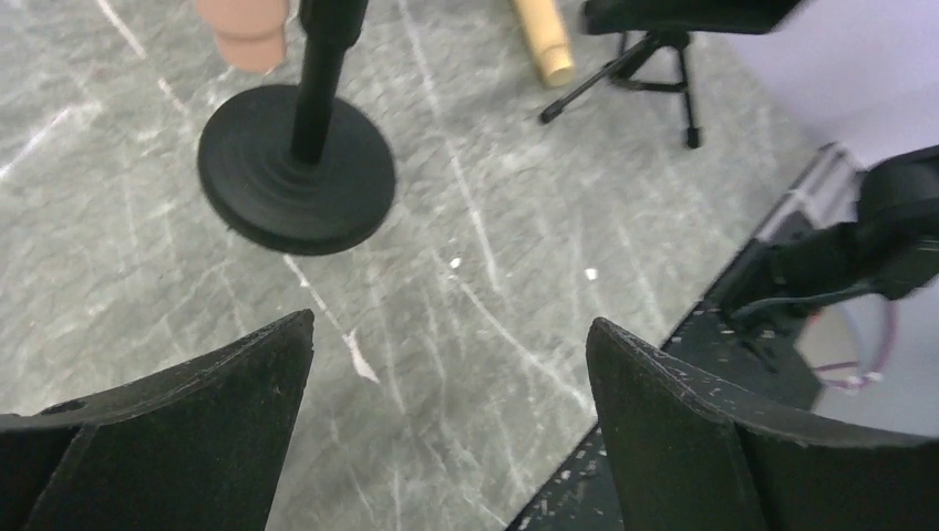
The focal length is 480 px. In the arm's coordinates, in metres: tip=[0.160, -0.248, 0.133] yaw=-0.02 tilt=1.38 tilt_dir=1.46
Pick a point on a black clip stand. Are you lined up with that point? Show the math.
Black clip stand: at (295, 154)
Going straight down, the gripper lands at: (358, 399)
Gap right in the image ~ -0.055 m
Gap up in the image ~ 0.123 m
Image right, in the arm's axes = (cos(yaw), sin(yaw)) = (cos(-0.02), sin(-0.02)) = (1.000, -0.020)
Image up, in the arm's axes = (-sin(yaw), cos(yaw)) = (0.020, 1.000)
Move = gap right * image right + gap up * image up = -0.055 * (1.000, -0.020) + 0.123 * (0.020, 1.000) = (-0.053, 0.124) m
New position = tip + move = (0.160, -0.248) + (-0.053, 0.124) = (0.107, -0.124) m
Distance to move = sqrt((-0.053)**2 + 0.124**2) = 0.135 m
Lined up (within 0.02 m)? 0.135 >= 0.02, so no
